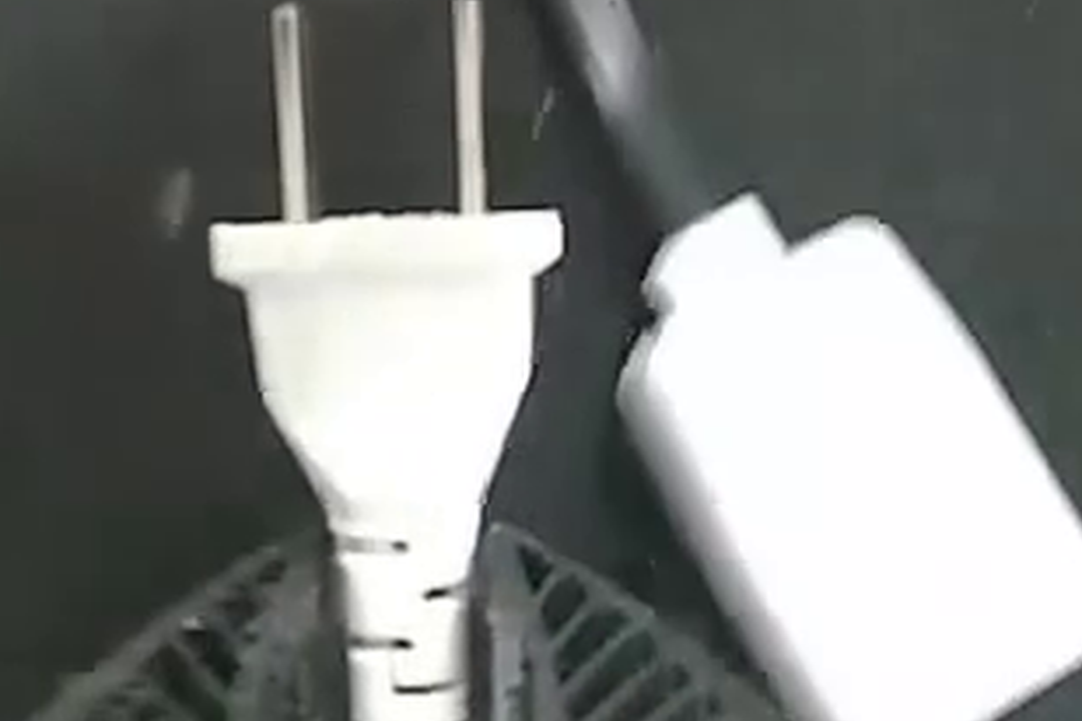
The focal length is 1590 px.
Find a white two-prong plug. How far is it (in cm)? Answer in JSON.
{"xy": [376, 341], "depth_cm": 11.1}
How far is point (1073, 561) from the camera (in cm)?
15.5
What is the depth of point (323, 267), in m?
0.11
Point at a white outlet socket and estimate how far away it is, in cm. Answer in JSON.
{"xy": [866, 491], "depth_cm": 15.3}
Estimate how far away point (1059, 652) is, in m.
0.15
